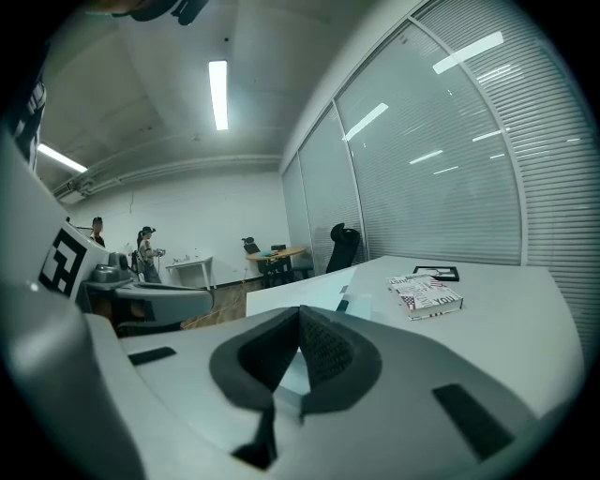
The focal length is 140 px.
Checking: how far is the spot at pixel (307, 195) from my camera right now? About 2.118 m
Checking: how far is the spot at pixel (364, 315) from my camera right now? About 0.285 m
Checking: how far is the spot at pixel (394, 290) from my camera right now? About 0.414 m
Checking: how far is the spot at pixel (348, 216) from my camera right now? About 1.342 m
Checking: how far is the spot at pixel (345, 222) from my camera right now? About 1.401 m
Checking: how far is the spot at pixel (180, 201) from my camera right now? About 2.566 m
